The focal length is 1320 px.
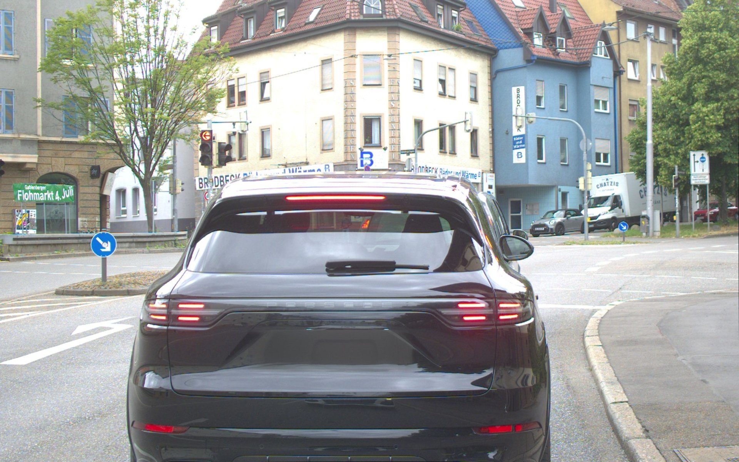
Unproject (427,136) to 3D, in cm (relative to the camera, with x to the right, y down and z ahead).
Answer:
(323, -483, 7115)

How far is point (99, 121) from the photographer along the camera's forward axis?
49550mm

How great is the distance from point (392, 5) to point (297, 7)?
6944 mm

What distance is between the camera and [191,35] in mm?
49014

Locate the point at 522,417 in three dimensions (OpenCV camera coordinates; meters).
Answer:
(0.66, 0.81, 5.60)

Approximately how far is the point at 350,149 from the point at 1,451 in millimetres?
61860

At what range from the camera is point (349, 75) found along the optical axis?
6976cm

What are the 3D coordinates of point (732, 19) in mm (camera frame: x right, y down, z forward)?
(17758, -9950, 64044)

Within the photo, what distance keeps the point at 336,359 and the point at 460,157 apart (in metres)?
68.8

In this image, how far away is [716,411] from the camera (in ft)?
28.3

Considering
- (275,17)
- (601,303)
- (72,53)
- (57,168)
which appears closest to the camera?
(601,303)

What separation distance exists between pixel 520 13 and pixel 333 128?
51.0 feet

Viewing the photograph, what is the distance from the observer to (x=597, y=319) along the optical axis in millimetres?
16546

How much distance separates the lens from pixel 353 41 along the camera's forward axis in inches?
2734

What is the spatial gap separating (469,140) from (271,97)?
1158 centimetres

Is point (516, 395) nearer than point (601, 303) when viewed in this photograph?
Yes

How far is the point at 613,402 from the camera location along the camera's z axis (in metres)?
9.55

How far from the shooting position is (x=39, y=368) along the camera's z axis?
1173 centimetres

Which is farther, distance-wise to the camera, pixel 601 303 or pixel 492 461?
pixel 601 303

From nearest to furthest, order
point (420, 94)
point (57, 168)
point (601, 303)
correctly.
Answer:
point (601, 303) < point (57, 168) < point (420, 94)

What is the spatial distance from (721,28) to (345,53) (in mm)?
19269

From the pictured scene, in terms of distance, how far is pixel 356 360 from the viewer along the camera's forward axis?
5574mm
